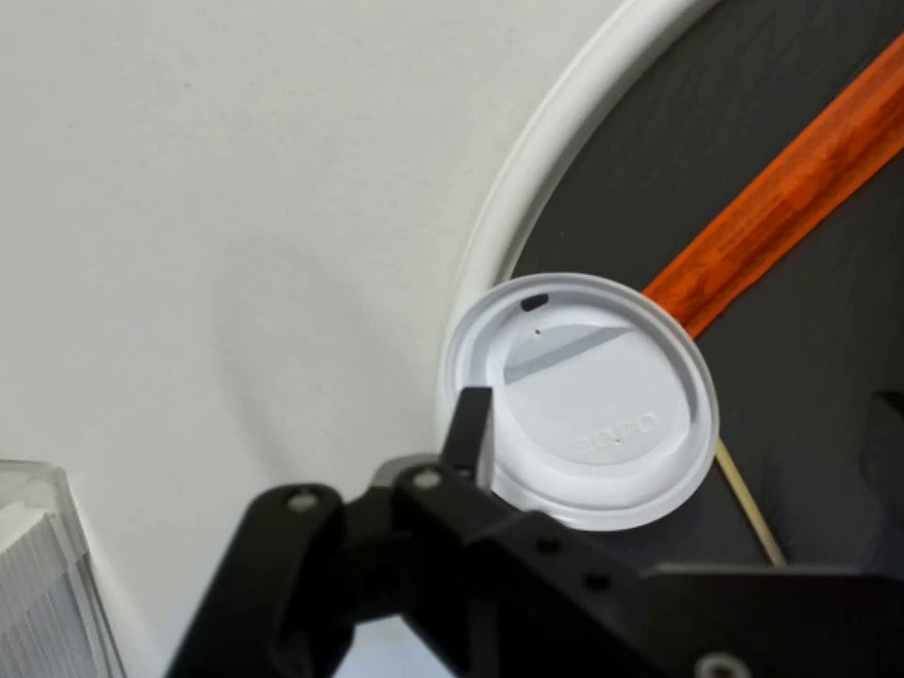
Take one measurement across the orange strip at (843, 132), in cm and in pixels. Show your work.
Actual size: about 2.6 cm
Opposite edges: (823, 109), (878, 171)
Apparent size = sqrt((878 - 823)^2 + (171 - 109)^2) = 83 px
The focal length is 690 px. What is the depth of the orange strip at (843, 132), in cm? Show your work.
Distance = focal length * actual size / apparent size = 690 * 2.6 / 83 = 21.6 cm
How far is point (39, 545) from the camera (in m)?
0.301
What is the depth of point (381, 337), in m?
0.268
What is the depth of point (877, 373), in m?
0.239
